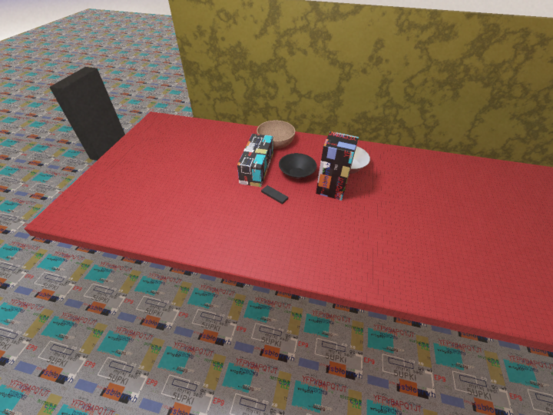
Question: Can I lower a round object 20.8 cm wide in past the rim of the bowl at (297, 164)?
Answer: No.

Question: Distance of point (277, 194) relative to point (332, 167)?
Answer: About 15.1 cm.

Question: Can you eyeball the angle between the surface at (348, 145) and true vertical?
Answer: About 90°.

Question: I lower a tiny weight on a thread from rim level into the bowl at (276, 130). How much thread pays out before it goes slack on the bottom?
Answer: About 3.9 cm.

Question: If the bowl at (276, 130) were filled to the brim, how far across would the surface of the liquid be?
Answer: About 11.0 cm.

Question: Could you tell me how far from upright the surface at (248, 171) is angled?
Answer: About 0°.

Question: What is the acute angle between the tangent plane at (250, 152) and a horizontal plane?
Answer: About 0°.

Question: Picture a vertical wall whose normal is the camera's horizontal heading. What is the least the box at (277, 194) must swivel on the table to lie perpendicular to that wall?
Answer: About 52°.

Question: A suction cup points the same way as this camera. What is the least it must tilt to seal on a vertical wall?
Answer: About 47°.

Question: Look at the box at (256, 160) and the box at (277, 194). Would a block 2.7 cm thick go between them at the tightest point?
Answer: No.

